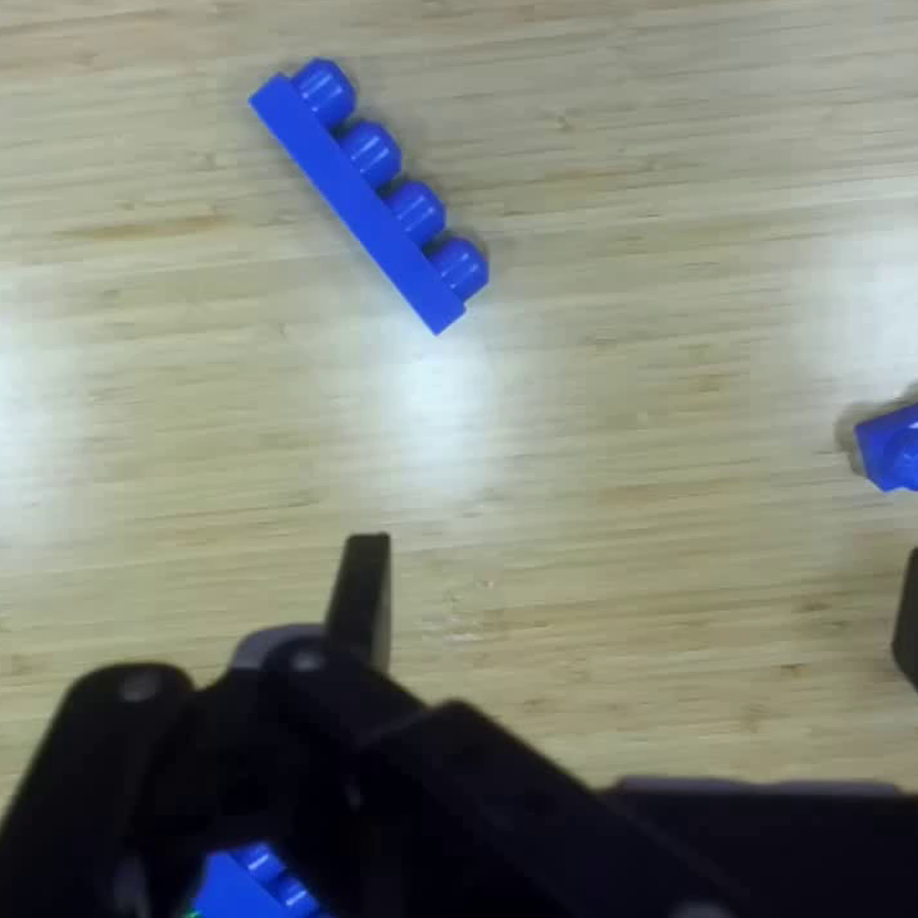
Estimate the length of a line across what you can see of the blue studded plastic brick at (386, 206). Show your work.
Actual size ≈ 12.1 cm
Endpoints: (287, 77), (464, 307)
Size in pixels = sqrt((464 - 287)^2 + (307 - 77)^2) = 290 px
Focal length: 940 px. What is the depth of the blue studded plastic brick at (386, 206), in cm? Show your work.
Distance = focal length * actual size / size in pixels = 940 * 12.1 / 290 = 39.2 cm
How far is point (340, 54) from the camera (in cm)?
41.5
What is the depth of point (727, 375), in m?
0.47
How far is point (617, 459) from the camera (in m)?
0.48
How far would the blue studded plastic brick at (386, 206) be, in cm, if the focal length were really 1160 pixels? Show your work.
Distance = focal length * actual size / size in pixels = 1160 * 12.1 / 290 = 48.4 cm
